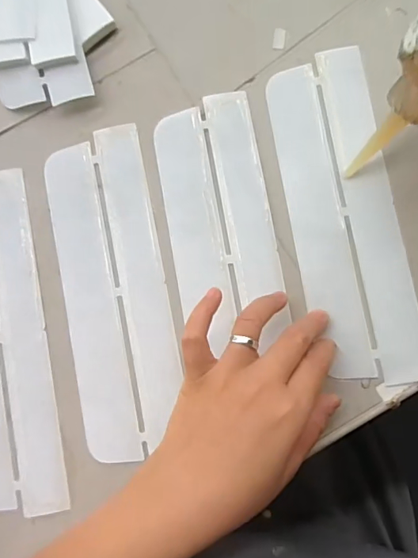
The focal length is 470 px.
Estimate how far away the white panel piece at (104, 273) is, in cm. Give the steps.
Edge pixels: (95, 134), (146, 456)
Actual size ~ 21.7 cm
Size in the image = sqrt((146 - 95)**2 + (456 - 134)**2) = 326 px
Distance from the camera = focal length * actual size / size in the image = 470 * 21.7 / 326 = 31.3 cm
